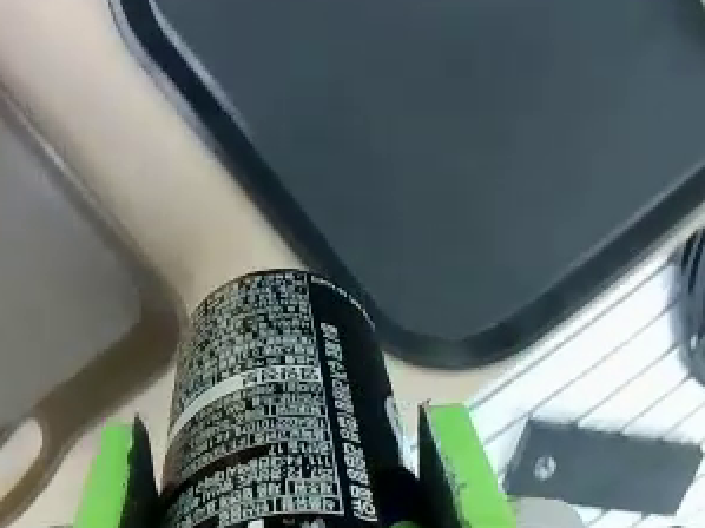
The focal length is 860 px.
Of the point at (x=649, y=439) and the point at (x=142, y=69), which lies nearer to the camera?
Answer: the point at (x=142, y=69)
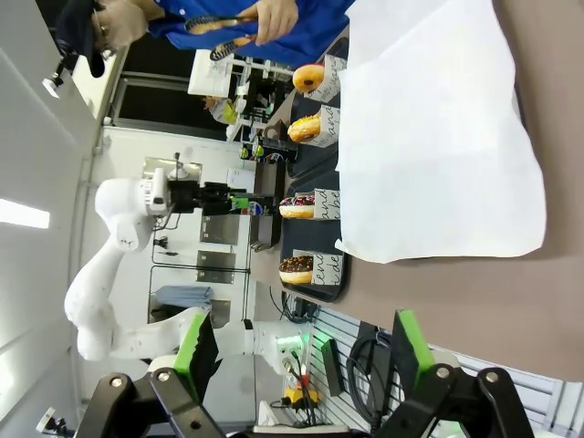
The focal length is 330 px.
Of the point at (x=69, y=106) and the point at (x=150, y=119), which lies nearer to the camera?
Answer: the point at (x=69, y=106)
